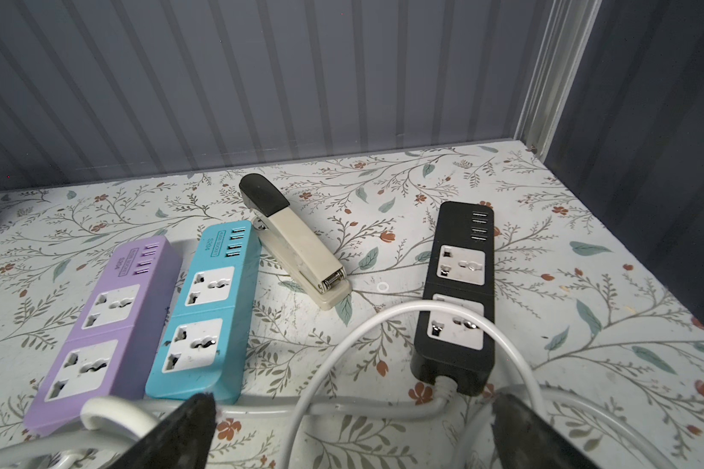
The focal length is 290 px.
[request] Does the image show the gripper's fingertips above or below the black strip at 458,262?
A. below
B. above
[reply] A
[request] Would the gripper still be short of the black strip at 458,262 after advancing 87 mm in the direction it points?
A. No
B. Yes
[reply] B
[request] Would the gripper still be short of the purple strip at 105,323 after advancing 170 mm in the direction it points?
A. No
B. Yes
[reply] A
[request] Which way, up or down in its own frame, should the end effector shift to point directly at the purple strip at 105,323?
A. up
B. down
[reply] B
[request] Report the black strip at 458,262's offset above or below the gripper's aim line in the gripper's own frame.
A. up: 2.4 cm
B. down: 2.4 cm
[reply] B
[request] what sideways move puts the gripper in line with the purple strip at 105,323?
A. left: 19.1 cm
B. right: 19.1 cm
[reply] A
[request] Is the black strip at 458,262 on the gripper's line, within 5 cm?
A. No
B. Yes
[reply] A
